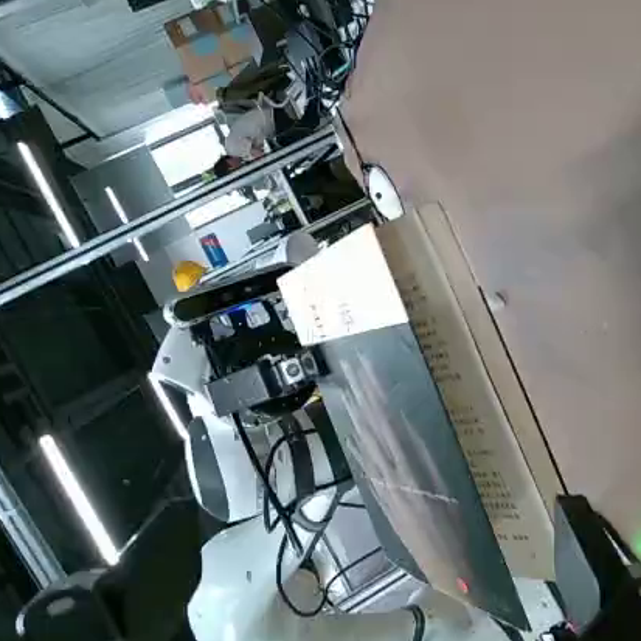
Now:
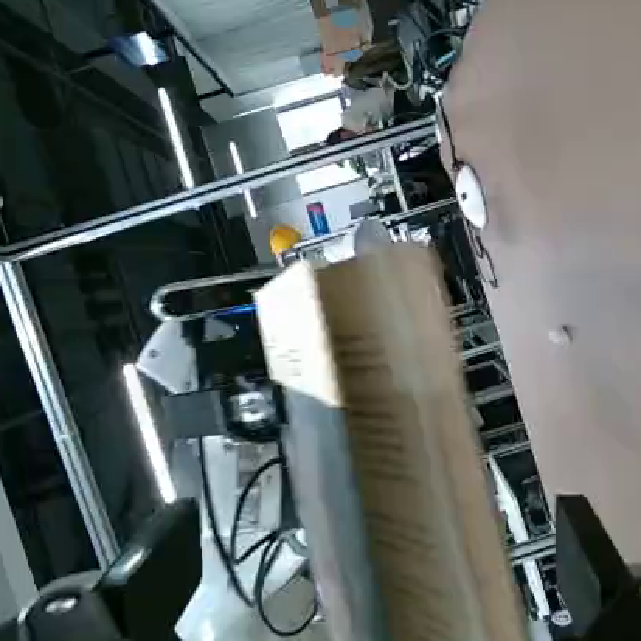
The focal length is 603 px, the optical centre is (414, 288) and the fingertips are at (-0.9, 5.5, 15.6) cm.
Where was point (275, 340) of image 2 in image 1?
[317, 305]
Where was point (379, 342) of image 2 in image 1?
[416, 279]
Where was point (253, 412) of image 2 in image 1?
[293, 375]
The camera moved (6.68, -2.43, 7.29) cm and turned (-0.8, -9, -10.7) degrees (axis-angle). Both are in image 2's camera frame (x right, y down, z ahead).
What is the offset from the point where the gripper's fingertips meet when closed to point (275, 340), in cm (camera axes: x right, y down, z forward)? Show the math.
In image 1: (317, 305)
Lens distortion: small
Without the rotation = (317, 305) rotated by (0.8, 9, 10.7) degrees = (411, 287)
Disparity in x = 411 - 275 = 136 px
Pixels from centre = 411 - 414 = -3 px
Depth = (focal length * move right - pixels from centre * move ahead) / disparity = (603 * 6.68 - (-3) * 7.29) / 136 = (4028.04 - (-21.87)) / 136 = 4049.91 / 136 = 29.8 cm
Right of the camera = (x - centre x) * depth / focal length = (275 - 414) * 29.8 / 603 = -6.9 cm
Down from the camera = (y - centre y) * depth / focal length = (340 - 288) * 29.8 / 603 = 2.6 cm
From the fingertips = (right, down, depth) - fingertips = (-6.9, 2.6, 29.8) - (-0.9, 5.5, 15.6) = (-6.0, -2.9, 14.2) cm
Between the fingers? no
